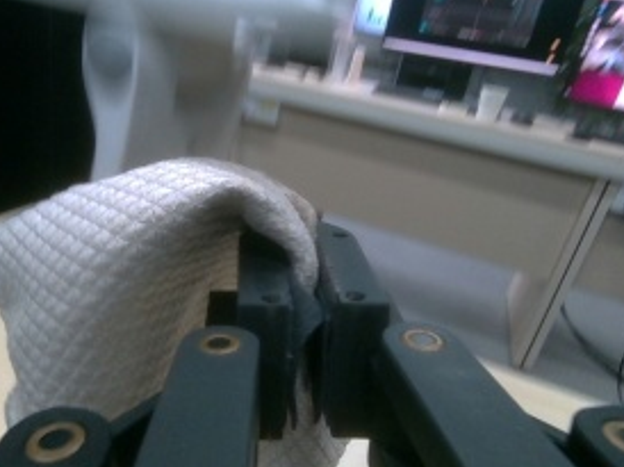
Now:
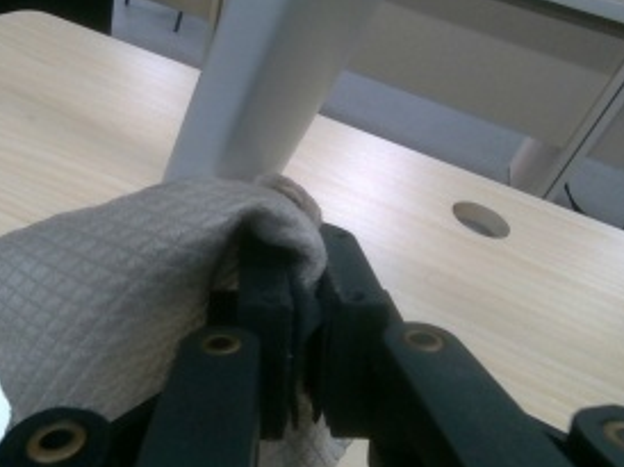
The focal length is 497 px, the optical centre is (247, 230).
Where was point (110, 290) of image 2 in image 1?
moved
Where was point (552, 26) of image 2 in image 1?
[513, 174]
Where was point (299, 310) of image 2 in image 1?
on the gripper
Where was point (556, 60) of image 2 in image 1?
[523, 203]
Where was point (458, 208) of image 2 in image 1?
hidden
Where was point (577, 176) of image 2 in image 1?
[572, 304]
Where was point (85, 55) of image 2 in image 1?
hidden
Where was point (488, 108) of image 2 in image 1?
[469, 247]
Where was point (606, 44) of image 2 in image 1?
[565, 188]
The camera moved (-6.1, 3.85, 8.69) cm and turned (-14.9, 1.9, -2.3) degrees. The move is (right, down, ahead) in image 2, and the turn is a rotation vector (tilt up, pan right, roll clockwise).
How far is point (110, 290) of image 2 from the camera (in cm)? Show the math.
Match in image 1: it moved, so can't triangulate
Depth by eye ≈ 8.3 cm
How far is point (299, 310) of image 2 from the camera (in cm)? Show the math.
Match in image 1: it moves with the camera, so can't triangulate
Depth by eye ≈ 8.2 cm
